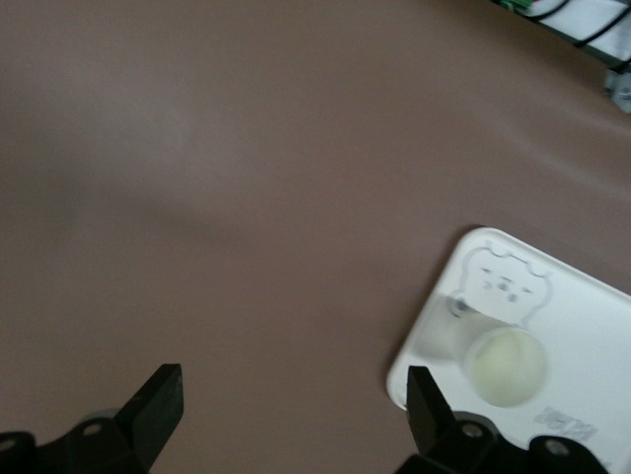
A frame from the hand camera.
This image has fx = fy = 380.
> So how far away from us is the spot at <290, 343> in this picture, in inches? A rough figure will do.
17 inches.
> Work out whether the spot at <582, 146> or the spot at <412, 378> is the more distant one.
The spot at <582, 146>.
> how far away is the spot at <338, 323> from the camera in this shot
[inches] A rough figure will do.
17 inches.
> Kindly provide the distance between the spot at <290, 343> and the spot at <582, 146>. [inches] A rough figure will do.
15 inches.
